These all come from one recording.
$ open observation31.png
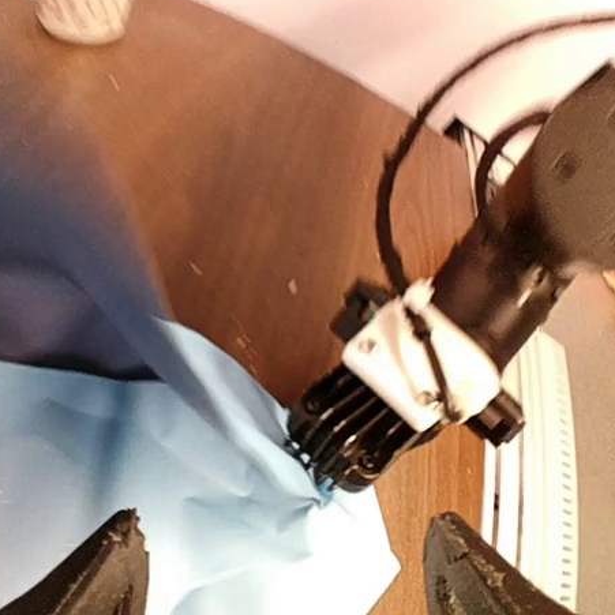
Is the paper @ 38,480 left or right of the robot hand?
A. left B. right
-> A.
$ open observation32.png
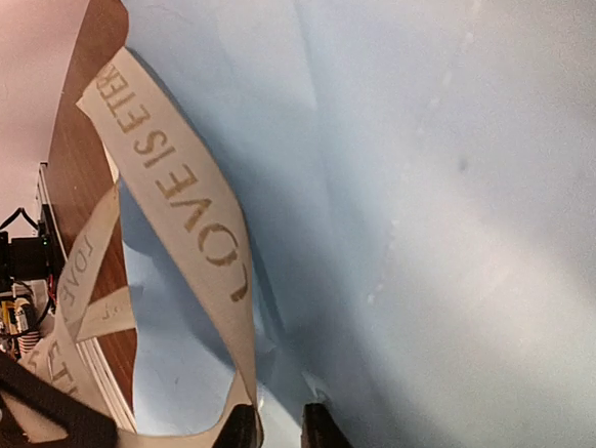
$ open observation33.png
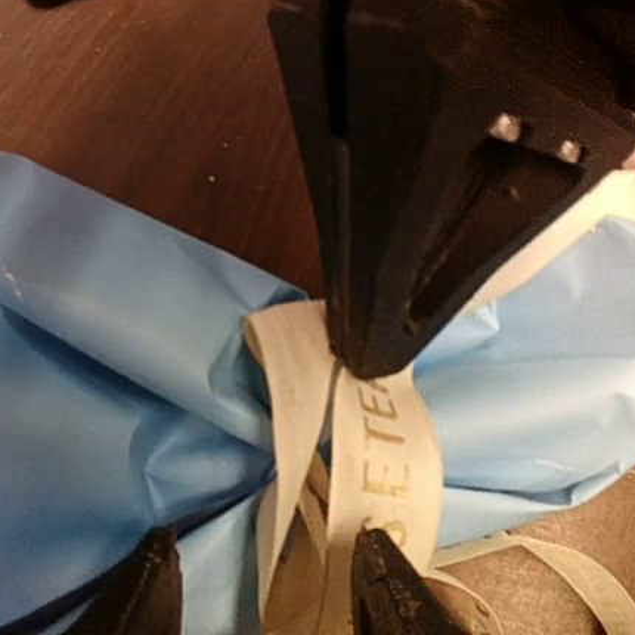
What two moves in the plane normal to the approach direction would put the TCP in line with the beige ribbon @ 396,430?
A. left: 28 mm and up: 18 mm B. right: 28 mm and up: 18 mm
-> B.
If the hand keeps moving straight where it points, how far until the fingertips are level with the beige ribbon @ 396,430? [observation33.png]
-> 19 mm.
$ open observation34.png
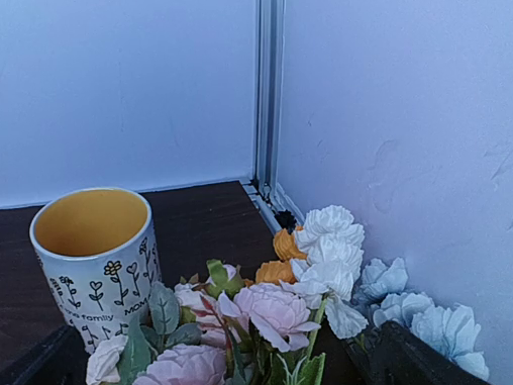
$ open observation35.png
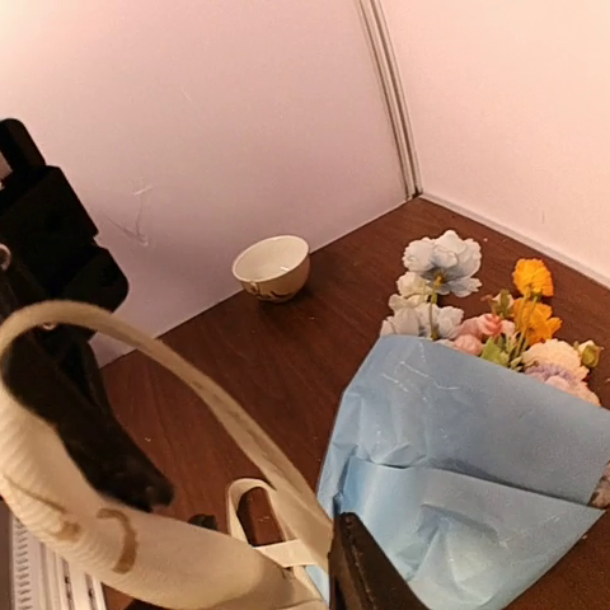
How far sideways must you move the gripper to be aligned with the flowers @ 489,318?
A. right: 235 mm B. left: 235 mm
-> A.
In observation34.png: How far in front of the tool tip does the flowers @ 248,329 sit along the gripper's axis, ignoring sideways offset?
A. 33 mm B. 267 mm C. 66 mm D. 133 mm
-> C.
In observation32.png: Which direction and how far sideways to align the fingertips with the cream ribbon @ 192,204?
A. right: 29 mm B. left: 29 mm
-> B.
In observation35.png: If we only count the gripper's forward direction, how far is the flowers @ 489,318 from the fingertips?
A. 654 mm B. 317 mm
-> B.
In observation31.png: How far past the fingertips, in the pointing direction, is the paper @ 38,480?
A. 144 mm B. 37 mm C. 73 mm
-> C.
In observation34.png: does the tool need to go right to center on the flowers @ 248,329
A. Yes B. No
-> A.
